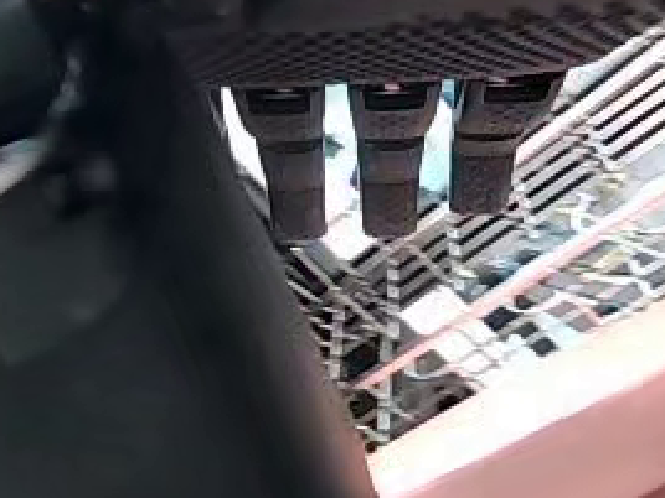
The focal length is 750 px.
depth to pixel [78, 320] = 2.1 inches.
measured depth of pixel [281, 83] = 3.2 inches.
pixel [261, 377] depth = 2.5 inches.
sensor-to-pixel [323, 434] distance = 2.8 inches.
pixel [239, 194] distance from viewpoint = 2.6 inches.
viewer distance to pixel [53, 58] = 2.1 inches.
